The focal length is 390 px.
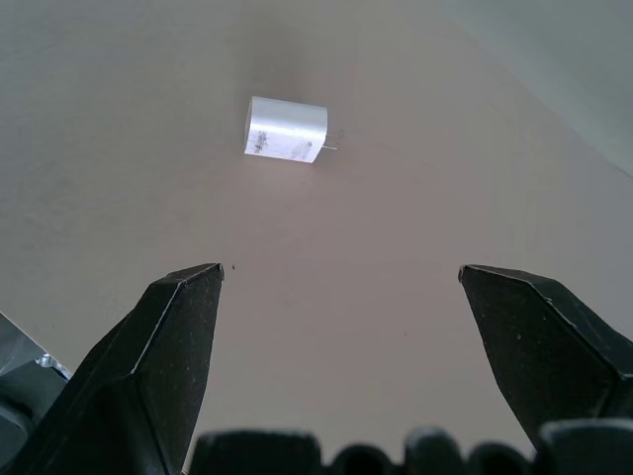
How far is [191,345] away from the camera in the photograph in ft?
0.260

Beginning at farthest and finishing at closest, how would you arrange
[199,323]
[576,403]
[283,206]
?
[283,206], [199,323], [576,403]

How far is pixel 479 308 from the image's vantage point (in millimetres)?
94

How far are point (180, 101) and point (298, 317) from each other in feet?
0.529

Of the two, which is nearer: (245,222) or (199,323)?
(199,323)

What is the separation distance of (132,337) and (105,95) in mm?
231

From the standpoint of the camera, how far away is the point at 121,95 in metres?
0.246

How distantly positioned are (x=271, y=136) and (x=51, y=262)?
5.56 inches

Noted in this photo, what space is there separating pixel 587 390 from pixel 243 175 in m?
0.224

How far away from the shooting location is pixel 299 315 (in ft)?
0.800

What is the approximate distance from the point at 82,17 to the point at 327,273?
234 mm

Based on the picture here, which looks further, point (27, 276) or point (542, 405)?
point (27, 276)

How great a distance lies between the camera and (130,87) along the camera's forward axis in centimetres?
25.0

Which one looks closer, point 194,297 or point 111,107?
point 194,297

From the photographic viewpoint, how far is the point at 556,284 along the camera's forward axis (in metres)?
0.075

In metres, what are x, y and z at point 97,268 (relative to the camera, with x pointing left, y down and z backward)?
(0.118, 0.017, -0.214)

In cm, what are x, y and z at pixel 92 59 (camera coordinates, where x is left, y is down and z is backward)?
(14.0, -11.4, -24.7)

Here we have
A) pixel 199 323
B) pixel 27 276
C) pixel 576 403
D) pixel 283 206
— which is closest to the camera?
pixel 576 403

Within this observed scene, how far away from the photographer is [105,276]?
21.4cm

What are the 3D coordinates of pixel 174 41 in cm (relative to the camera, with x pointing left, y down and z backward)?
(9.6, -13.8, -27.1)

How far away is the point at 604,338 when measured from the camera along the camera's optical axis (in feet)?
0.207

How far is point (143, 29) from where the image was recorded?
0.873 feet

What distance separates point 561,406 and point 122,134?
253 millimetres
